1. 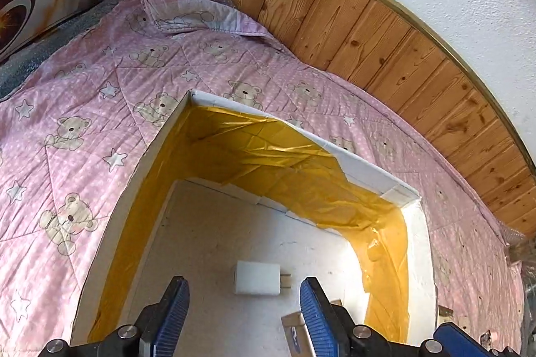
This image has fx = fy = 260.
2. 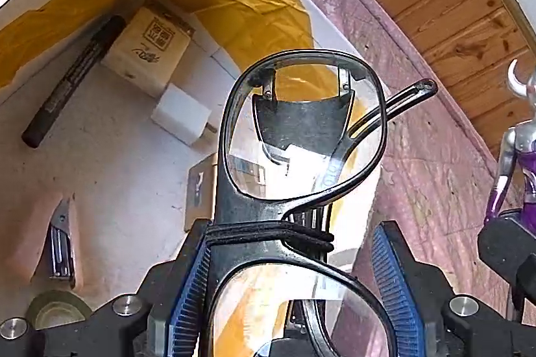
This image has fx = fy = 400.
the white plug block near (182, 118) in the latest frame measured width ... 42 mm
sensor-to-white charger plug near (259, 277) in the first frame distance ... 228 mm
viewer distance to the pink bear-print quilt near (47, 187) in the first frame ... 218 mm
